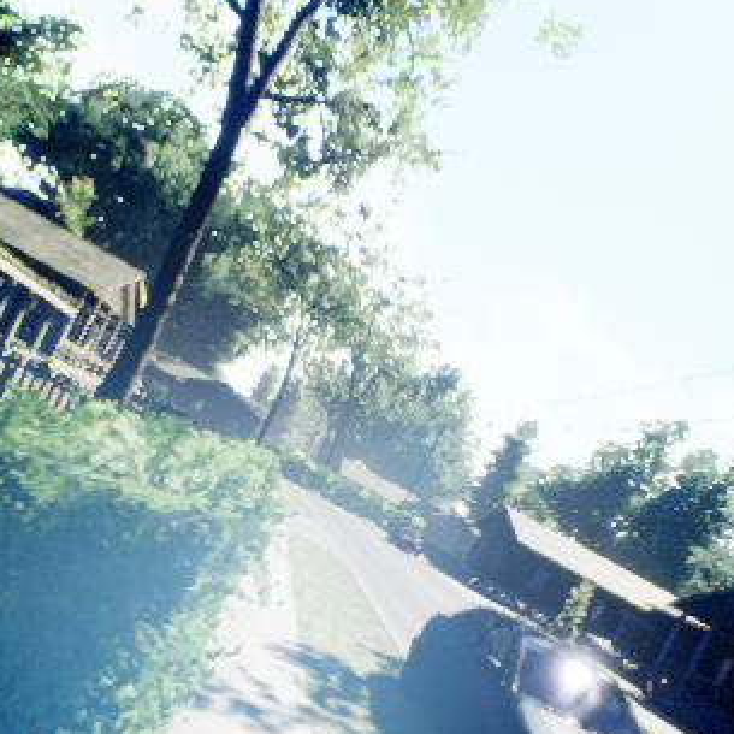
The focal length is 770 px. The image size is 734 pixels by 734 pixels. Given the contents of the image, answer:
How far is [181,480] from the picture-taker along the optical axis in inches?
108

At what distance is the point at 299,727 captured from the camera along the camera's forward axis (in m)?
5.93

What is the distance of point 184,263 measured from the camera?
19.5 meters

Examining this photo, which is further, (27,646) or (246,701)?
(246,701)

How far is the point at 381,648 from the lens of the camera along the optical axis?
11.3 metres

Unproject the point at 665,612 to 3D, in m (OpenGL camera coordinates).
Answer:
(17.58, -14.61, -43.37)

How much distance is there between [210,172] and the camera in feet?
64.7

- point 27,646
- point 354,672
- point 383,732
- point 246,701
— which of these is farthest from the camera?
point 354,672

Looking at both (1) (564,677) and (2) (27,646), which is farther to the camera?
(1) (564,677)

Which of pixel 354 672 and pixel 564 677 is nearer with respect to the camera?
pixel 564 677

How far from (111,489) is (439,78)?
27902 mm

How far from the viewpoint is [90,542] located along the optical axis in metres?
2.48

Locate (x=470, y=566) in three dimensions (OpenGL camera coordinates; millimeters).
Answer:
(8460, -16620, -60963)

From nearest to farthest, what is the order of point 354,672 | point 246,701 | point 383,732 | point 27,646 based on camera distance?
point 27,646, point 246,701, point 383,732, point 354,672

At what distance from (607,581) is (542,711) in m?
52.3

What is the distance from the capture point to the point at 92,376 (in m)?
40.1

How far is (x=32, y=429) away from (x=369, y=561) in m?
26.8

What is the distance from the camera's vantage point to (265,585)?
2.99 metres

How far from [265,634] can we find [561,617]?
108ft

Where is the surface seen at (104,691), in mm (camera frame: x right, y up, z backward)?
(-906, -1124, -2483)

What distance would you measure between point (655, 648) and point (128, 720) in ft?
158

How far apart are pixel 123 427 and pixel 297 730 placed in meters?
4.30

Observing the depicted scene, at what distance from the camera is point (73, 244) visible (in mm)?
37736
